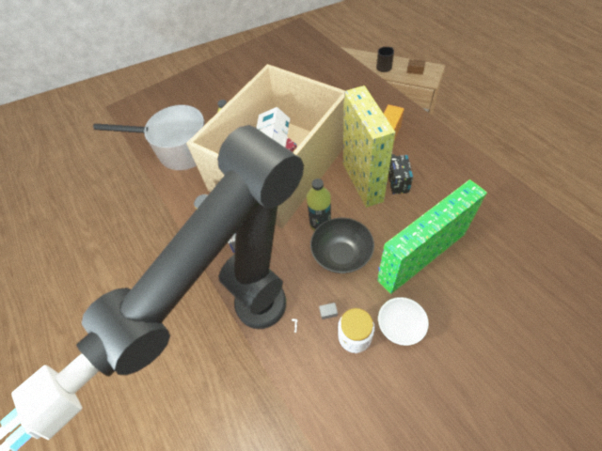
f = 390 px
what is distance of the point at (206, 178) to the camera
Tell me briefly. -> Somewhere near 122.6 centimeters.
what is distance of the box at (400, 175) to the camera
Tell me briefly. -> Somewhere near 116.3 centimeters.
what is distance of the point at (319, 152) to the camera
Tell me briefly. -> Somewhere near 117.8 centimeters.
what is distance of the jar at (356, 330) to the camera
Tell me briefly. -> Somewhere near 89.9 centimeters.
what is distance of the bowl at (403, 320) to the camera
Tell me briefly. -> Somewhere near 100.3 centimeters.
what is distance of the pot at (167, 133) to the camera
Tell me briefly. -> Somewhere near 142.5 centimeters.
